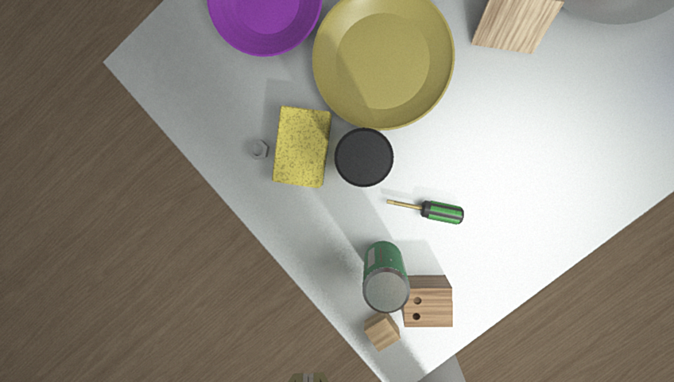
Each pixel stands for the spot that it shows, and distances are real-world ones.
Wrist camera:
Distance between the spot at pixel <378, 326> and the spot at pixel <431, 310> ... 7.7cm
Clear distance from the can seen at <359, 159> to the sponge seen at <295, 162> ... 2.0cm
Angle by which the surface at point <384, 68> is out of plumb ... 90°
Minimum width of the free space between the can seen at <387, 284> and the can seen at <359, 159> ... 8.9cm
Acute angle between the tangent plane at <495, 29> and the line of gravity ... 32°
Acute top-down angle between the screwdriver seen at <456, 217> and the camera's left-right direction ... 11°
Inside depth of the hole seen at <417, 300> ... 0.7cm
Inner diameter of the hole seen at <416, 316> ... 1.0cm
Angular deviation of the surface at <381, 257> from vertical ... 0°
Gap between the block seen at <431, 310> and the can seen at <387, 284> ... 0.8cm
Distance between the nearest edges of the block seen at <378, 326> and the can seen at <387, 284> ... 4.6cm
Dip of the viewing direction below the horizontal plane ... 82°
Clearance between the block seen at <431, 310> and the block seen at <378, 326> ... 1.7cm
